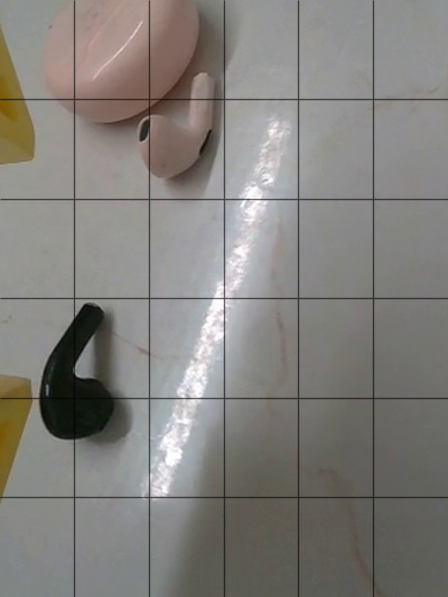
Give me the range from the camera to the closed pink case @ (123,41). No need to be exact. Around 14 cm.
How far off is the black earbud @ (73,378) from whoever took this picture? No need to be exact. The depth is 13 cm.
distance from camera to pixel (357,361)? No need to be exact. About 11 cm.
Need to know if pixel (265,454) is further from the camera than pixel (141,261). nope
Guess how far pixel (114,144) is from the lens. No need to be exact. It's roughly 16 cm from the lens.
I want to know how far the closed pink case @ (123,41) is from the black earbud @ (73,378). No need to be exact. My estimate is 9 cm.
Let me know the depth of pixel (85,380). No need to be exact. Roughly 13 cm from the viewpoint.
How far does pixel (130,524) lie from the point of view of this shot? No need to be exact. Maybe 12 cm.
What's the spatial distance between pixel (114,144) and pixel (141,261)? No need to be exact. roughly 4 cm
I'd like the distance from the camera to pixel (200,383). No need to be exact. Roughly 13 cm from the viewpoint.
